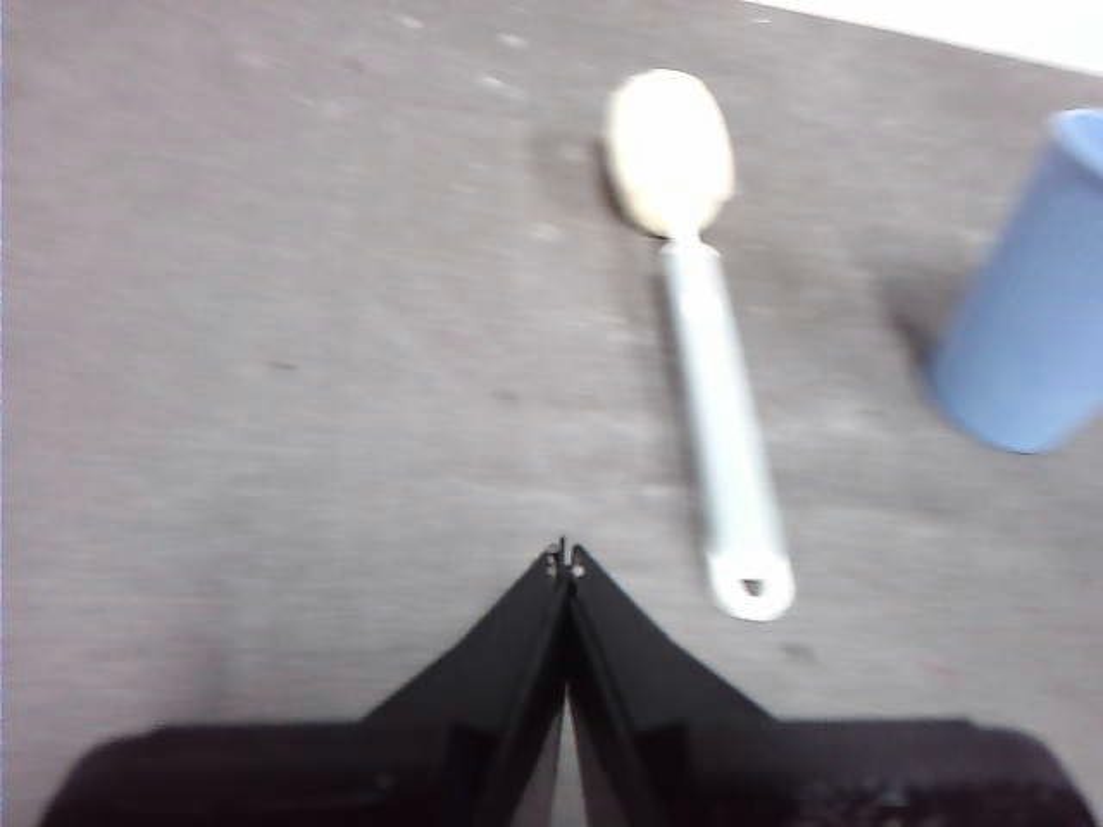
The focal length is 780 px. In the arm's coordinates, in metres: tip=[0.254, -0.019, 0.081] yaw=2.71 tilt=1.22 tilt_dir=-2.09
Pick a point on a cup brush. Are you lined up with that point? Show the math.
Cup brush: at (714, 379)
Going straight down, the gripper lands at: (494, 761)
Offset right in the image ≈ 0.065 m
Offset up in the image ≈ 0.130 m
Image right, in the arm's axes = (cos(yaw), sin(yaw)) = (cos(2.71), sin(2.71)) = (-0.908, 0.418)
Image up, in the arm's axes = (-sin(yaw), cos(yaw)) = (-0.418, -0.908)
Move = offset right · image right + offset up · image up = 0.065 · (-0.908, 0.418) + 0.130 · (-0.418, -0.908) = (-0.113, -0.091) m
Goal = tip + move = (0.254, -0.019) + (-0.113, -0.091) = (0.141, -0.110) m
Length of the move = √((-0.113)² + (-0.091)²) = 0.145 m
Lined up (within 0.02 m)? 0.145 ≥ 0.02, so no
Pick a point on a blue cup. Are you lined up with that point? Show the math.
Blue cup: at (1031, 293)
Going straight down, the gripper lands at: (494, 761)
Offset right in the image ≈ 0.164 m
Offset up in the image ≈ 0.147 m
Image right, in the arm's axes = (cos(yaw), sin(yaw)) = (cos(2.71), sin(2.71)) = (-0.908, 0.418)
Image up, in the arm's axes = (-sin(yaw), cos(yaw)) = (-0.418, -0.908)
Move = offset right · image right + offset up · image up = 0.164 · (-0.908, 0.418) + 0.147 · (-0.418, -0.908) = (-0.210, -0.065) m
Goal = tip + move = (0.254, -0.019) + (-0.210, -0.065) = (0.044, -0.084) m
Length of the move = √((-0.210)² + (-0.065)²) = 0.220 m
Lined up (within 0.02 m)? 0.220 ≥ 0.02, so no
